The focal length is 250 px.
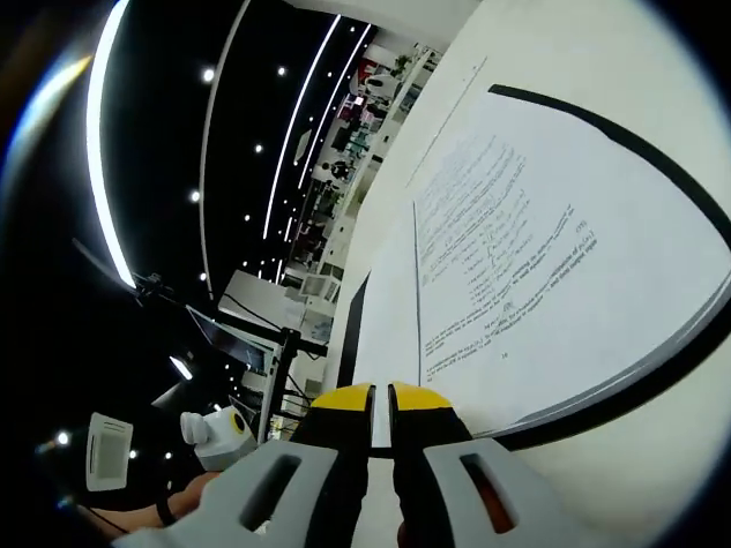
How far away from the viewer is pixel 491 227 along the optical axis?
0.14m

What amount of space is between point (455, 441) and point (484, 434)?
47mm

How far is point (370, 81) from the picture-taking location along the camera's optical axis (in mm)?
3409

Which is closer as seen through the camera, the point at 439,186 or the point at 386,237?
the point at 439,186

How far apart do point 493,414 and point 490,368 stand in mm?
24

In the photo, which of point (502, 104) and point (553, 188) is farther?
point (502, 104)

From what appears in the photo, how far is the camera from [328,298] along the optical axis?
349.2 centimetres

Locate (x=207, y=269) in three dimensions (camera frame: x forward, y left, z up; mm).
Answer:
(3553, 2711, 95)

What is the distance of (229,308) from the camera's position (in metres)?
4.18

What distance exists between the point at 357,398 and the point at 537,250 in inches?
4.26

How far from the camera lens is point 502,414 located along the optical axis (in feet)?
0.27

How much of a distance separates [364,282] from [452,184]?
11.83 inches

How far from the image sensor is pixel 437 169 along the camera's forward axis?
10.89 inches

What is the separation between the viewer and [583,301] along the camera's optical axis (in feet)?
0.21

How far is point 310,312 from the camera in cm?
424.5

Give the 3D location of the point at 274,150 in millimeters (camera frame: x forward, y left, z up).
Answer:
(4316, 1892, 2538)

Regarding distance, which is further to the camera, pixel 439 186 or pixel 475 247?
pixel 439 186

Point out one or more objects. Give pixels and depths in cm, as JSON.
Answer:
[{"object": "printed page", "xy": [552, 263], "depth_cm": 8.7}]
